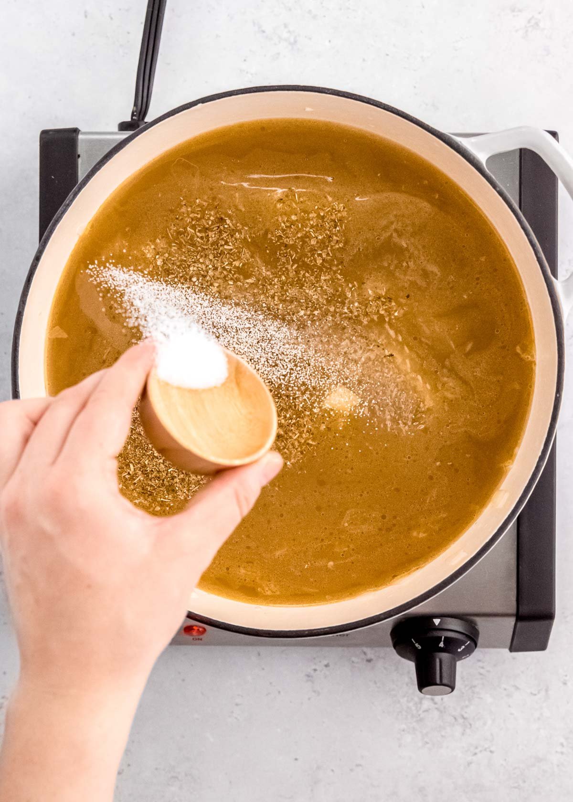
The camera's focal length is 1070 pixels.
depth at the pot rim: 21.5 inches
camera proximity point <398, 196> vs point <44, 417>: point <44, 417>
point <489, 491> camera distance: 23.4 inches
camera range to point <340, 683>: 26.2 inches
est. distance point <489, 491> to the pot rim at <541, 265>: 5.2 inches
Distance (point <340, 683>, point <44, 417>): 12.0 inches
